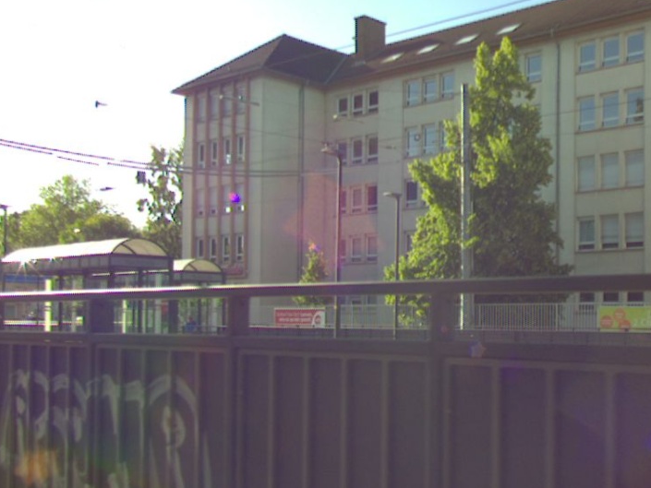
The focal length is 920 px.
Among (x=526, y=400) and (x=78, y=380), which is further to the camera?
(x=78, y=380)

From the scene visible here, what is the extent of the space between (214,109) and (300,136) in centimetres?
638

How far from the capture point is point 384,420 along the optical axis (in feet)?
41.2

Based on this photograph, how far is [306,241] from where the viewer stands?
207 feet

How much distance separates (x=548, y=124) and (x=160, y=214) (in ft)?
110

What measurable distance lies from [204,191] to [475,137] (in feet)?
85.1

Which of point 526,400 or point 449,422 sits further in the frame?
point 526,400

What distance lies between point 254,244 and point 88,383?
132 ft

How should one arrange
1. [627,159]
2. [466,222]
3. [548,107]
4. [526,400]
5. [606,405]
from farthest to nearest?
[548,107] > [627,159] > [466,222] > [526,400] > [606,405]

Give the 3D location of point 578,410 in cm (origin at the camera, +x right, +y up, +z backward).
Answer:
(334, -214, -1183)

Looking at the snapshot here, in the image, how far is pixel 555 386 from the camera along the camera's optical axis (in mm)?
19253

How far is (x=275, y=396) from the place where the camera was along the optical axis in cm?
1610

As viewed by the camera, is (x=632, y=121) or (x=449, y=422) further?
(x=632, y=121)

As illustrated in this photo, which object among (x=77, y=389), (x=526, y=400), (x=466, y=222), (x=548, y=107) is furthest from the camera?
(x=548, y=107)

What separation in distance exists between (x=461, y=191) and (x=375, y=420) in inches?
1182

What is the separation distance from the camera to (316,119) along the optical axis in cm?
6460

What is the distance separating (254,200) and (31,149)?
109 feet

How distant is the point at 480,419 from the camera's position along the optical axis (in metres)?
12.9

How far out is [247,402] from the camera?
1473 cm

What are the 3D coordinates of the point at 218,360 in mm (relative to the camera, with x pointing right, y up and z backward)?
(-3143, -3380, -27579)

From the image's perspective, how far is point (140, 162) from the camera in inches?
1169

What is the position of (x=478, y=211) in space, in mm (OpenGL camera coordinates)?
(7246, 1466, -42814)

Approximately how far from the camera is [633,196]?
4765cm
